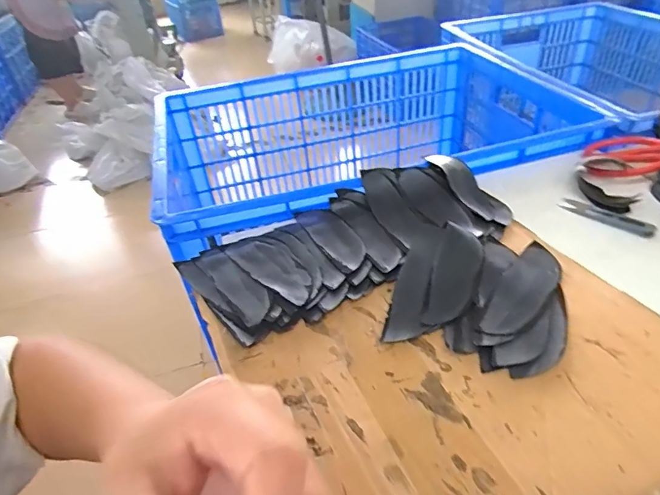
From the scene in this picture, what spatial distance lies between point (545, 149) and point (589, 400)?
16.29 inches

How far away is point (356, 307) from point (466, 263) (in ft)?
0.394

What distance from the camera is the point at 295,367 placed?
385mm

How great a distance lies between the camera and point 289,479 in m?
0.124

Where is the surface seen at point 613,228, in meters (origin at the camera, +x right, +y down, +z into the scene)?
(0.321, -0.021, 0.504)

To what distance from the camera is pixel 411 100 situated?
1044 millimetres

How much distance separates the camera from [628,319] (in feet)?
1.289

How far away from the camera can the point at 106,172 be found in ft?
7.751

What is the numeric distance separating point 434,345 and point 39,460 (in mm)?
296

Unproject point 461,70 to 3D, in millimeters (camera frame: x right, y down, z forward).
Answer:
(297, -399, 1011)

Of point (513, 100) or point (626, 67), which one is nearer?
point (513, 100)

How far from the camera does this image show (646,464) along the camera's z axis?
0.298 m

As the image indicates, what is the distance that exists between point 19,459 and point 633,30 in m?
1.441

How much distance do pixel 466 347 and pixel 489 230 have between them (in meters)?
0.166

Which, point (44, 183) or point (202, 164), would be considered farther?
point (44, 183)

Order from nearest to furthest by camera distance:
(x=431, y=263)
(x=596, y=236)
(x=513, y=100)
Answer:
(x=431, y=263) → (x=596, y=236) → (x=513, y=100)

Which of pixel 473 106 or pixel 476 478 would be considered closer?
pixel 476 478

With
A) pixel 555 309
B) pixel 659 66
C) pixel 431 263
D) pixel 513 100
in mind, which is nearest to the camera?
pixel 555 309

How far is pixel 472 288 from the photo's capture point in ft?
1.404

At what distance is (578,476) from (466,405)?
3.29 inches

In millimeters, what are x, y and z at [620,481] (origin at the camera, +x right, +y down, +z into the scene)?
(191, 153, 292)

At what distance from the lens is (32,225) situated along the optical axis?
2246mm

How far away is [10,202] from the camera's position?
88.78 inches
